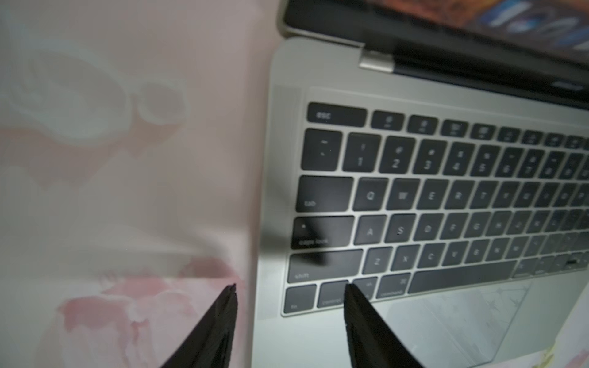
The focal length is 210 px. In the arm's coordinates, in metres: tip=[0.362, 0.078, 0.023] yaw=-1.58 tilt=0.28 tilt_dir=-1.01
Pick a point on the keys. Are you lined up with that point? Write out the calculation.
Keys: pixel (458, 195)
Spot straight below the gripper: (288, 287)
Gap right in the picture ~ 0.092 m
Gap up in the picture ~ 0.036 m
Picture right, in the arm's axes = (cos(yaw), sin(yaw)) = (cos(-1.58), sin(-1.58)) = (-0.009, -1.000)
Picture up, in the arm's axes = (-sin(yaw), cos(yaw)) = (1.000, -0.009)
Move = gap right * picture right + gap up * picture up = 0.092 * (-0.009, -1.000) + 0.036 * (1.000, -0.009) = (0.035, -0.092) m
Target = tip + move = (0.362, 0.078) + (0.035, -0.092) = (0.397, -0.014) m
Length of the move = sqrt(0.035**2 + (-0.092)**2) = 0.098 m
Lined up (within 0.02 m)? 0.098 >= 0.02, so no
